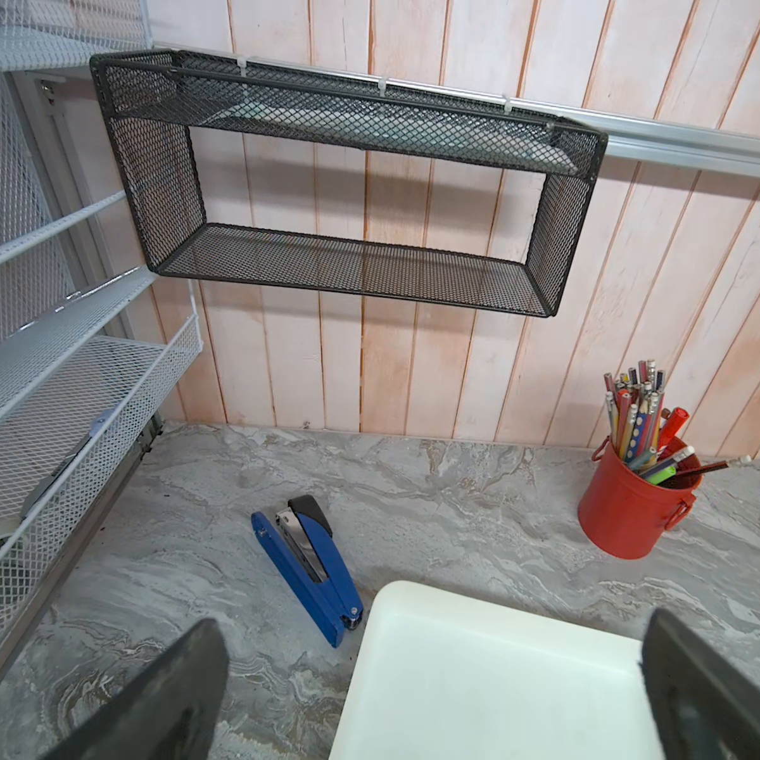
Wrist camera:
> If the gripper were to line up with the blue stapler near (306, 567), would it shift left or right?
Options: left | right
left
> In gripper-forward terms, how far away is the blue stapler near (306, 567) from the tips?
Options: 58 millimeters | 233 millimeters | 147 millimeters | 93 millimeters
233 millimeters
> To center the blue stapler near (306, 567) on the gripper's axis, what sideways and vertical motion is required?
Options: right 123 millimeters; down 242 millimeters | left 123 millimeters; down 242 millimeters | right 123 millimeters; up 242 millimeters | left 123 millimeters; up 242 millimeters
left 123 millimeters; down 242 millimeters
